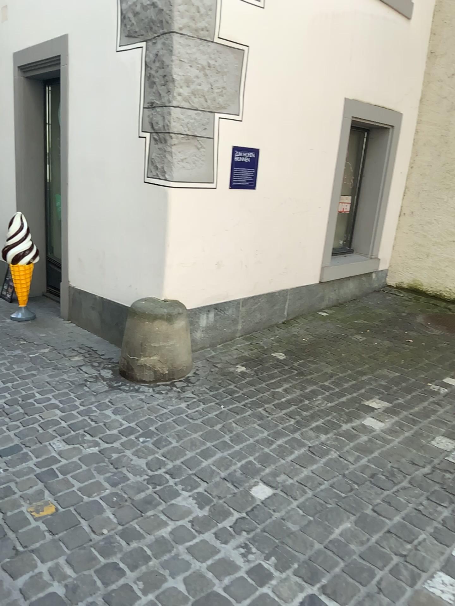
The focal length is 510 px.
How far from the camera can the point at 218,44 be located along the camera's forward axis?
123 inches

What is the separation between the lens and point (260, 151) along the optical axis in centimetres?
361

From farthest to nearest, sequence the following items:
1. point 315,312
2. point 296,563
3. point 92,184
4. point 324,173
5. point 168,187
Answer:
point 315,312
point 324,173
point 92,184
point 168,187
point 296,563

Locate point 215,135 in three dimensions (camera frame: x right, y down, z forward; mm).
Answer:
(-84, -1088, 3301)

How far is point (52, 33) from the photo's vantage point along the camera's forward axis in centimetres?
429

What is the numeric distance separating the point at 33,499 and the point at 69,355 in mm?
1664

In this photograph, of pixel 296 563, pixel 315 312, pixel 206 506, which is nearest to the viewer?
pixel 296 563

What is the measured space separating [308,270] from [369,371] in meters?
1.27

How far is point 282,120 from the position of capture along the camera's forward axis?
3.68 m

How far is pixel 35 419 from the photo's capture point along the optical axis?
8.79 ft

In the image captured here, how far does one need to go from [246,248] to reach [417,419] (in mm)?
1699

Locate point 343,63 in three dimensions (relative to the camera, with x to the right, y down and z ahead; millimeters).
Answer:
(934, -1927, 4098)

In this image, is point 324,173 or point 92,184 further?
point 324,173

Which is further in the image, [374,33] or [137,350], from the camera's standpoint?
[374,33]

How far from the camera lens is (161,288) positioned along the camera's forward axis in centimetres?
329

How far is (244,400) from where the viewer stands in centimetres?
293

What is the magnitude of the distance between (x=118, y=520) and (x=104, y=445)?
0.57m

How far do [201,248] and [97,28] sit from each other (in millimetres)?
1762

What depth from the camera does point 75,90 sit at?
12.9ft

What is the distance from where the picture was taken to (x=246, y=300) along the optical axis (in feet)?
12.9

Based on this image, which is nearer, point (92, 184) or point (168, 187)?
point (168, 187)

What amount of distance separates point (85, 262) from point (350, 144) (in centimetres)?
282

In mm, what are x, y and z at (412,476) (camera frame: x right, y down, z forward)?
(823, 783, 2262)
